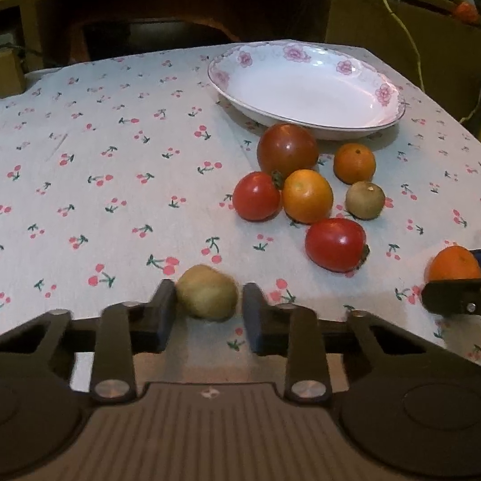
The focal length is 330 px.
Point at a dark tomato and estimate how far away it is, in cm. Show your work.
Position in the image: (286, 150)
Edge pixels: (259, 167), (312, 135)
Apparent size = √((312 − 259)² + (167 − 135)²) = 62 px
Physical size ≈ 4.2 cm
Distance from the camera = focal length × physical size / apparent size = 330 × 4.2 / 62 = 22.4 cm
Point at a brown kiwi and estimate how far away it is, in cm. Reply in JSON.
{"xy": [365, 199], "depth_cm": 19.6}
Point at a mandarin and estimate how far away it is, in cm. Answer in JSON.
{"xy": [355, 163], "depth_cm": 21.7}
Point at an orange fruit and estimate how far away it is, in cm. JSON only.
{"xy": [307, 196], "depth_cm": 18.9}
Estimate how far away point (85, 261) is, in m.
0.184
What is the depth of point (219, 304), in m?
0.143
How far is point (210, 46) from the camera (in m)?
0.406
